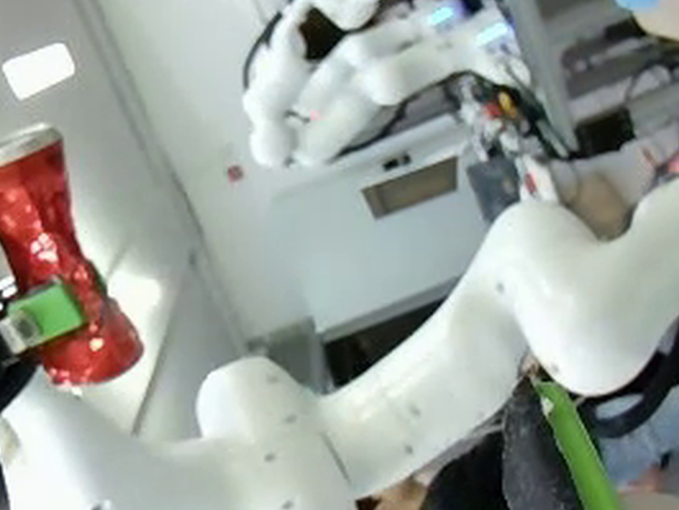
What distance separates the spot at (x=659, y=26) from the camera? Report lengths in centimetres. 91.8
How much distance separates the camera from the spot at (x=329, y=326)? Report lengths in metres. 5.955
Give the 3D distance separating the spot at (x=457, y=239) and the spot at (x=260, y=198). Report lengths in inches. 55.0
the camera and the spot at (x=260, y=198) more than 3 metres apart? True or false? True
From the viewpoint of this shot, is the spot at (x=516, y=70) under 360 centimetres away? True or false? True
